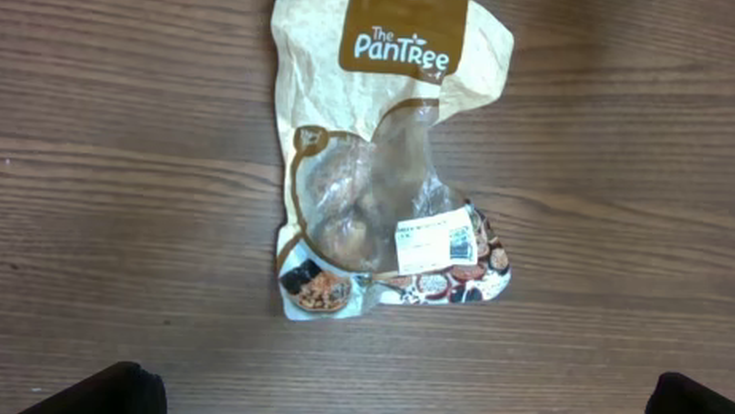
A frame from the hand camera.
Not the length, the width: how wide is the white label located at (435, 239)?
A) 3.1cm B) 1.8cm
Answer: A
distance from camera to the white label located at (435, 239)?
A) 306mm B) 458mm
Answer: A
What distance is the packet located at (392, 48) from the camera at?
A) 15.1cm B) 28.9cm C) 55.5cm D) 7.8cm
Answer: B
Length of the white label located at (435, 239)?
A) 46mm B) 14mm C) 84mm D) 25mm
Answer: A
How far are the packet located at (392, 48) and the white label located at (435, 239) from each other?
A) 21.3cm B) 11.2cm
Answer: B
